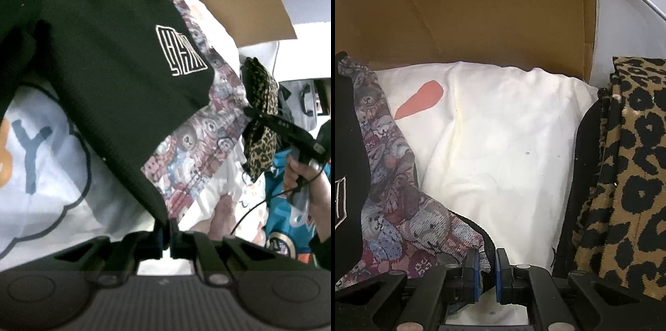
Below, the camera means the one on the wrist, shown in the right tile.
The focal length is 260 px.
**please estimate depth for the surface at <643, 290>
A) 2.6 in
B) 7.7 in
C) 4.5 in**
C

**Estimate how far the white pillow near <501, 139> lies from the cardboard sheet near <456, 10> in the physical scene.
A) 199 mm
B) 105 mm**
A

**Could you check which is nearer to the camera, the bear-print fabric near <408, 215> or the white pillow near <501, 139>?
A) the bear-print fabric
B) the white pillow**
A

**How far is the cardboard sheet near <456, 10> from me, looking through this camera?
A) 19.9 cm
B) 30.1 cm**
B

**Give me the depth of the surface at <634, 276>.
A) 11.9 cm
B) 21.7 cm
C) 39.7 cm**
A

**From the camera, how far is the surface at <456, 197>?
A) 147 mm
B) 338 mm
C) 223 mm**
C

